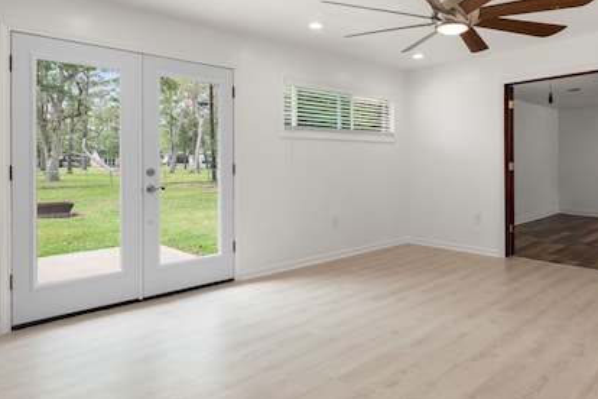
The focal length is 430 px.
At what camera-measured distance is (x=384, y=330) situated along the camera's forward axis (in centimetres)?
318

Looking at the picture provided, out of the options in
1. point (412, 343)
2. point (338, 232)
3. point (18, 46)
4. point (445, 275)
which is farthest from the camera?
point (338, 232)

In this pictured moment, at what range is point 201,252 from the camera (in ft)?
14.6

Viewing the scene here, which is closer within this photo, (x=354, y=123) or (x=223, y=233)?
(x=223, y=233)

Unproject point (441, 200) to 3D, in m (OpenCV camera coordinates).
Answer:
(1.99, 0.01, 5.82)

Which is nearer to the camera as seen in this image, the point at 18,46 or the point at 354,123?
the point at 18,46

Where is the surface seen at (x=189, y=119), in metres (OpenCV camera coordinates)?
(-1.01, -0.78, 4.29)

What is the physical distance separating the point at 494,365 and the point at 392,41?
133 inches

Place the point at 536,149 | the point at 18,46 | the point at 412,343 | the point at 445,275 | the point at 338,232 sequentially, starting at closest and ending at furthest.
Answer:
1. the point at 412,343
2. the point at 18,46
3. the point at 445,275
4. the point at 338,232
5. the point at 536,149

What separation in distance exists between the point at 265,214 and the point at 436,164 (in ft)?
8.41

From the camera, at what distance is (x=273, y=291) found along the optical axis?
425cm

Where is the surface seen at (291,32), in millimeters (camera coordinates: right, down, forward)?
(-70, -1741, 4437)

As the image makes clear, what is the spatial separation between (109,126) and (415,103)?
13.1 feet

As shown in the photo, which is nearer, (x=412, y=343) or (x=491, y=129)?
(x=412, y=343)

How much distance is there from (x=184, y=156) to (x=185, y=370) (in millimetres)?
2097

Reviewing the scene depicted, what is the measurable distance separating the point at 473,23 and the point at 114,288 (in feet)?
11.6

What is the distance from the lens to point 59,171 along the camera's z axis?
373cm

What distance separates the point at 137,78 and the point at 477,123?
12.8ft

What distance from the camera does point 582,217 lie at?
805 cm

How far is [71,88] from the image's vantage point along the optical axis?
373 cm

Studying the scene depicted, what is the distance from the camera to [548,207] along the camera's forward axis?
8374 mm

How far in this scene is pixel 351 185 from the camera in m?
5.60

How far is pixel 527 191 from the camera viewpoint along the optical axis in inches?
306
